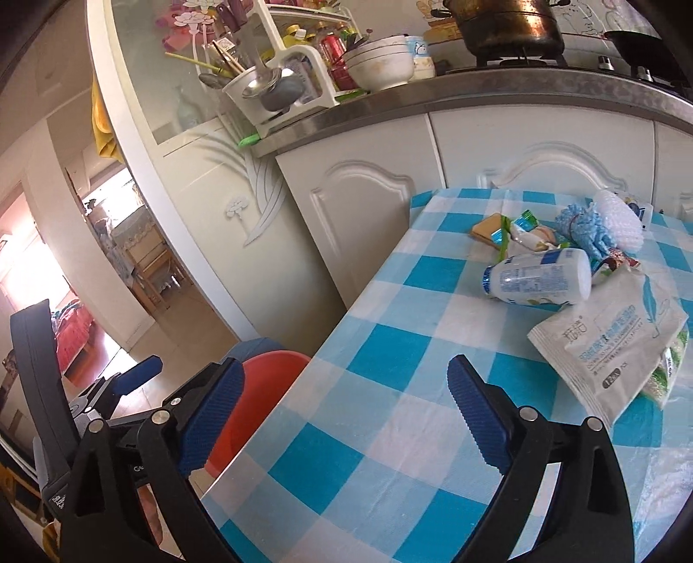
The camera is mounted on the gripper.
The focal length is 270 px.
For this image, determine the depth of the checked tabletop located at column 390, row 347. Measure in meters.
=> 0.224 m.
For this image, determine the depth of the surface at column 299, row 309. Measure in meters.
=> 0.851 m.
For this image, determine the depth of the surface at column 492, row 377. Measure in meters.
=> 0.167 m.
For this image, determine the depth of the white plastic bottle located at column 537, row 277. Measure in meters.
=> 0.155 m.
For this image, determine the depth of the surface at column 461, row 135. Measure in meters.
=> 0.355 m.
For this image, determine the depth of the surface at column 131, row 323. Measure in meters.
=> 1.815 m.
